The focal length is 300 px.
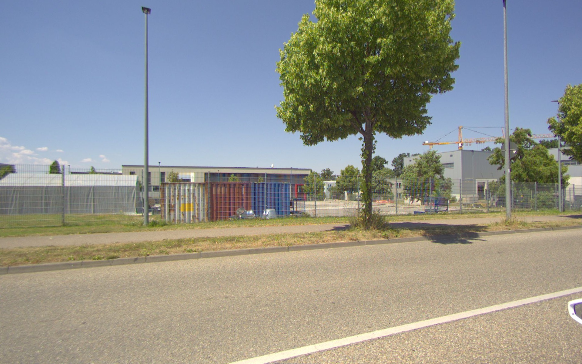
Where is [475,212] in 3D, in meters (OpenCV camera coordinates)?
(10.43, 1.54, 17.09)

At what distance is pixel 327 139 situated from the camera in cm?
898

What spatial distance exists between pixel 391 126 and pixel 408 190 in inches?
1631

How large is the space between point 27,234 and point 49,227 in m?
1.52

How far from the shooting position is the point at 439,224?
10.5 m

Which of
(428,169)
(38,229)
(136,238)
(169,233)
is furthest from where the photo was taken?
(428,169)

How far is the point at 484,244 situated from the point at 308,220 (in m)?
6.19

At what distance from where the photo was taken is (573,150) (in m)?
14.6

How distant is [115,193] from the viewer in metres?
32.3

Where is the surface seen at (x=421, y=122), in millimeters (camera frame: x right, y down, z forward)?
(4259, -1966, 9901)

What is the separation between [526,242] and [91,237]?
37.5ft

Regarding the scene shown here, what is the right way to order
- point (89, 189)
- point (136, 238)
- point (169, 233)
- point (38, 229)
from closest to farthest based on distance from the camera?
1. point (136, 238)
2. point (169, 233)
3. point (38, 229)
4. point (89, 189)

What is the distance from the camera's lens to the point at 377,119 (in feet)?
31.1

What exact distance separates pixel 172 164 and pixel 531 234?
7103 cm

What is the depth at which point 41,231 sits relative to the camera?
8.71 metres

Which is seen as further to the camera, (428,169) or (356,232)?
(428,169)

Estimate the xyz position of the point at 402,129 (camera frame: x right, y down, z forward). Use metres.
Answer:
(3.62, -1.76, 9.93)

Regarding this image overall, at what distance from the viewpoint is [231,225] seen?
1057 centimetres

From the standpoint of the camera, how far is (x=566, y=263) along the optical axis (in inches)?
230

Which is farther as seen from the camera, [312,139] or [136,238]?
[312,139]

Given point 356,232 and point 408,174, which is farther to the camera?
point 408,174

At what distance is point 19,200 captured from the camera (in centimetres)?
2902

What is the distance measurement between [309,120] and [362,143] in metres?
1.80
